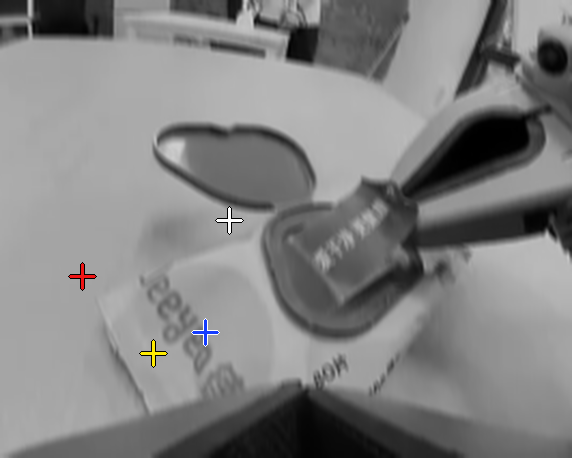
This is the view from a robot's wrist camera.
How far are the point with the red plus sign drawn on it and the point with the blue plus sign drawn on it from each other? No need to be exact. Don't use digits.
ten centimetres

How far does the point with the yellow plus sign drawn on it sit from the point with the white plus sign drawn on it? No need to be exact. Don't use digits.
thirteen centimetres

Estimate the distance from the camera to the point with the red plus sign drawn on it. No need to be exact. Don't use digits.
eighteen centimetres

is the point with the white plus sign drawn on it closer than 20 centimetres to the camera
no

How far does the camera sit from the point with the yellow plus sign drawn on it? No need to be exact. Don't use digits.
thirteen centimetres

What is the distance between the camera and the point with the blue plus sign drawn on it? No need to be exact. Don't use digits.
thirteen centimetres

